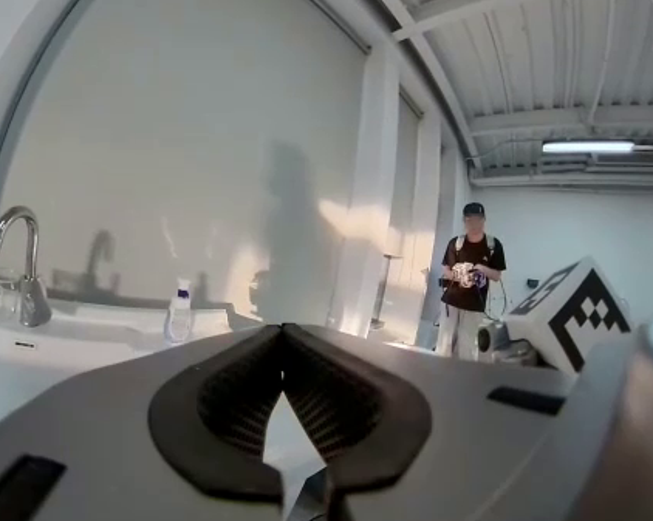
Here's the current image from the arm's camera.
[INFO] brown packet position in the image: Not found
[INFO] person pixel: column 469, row 286
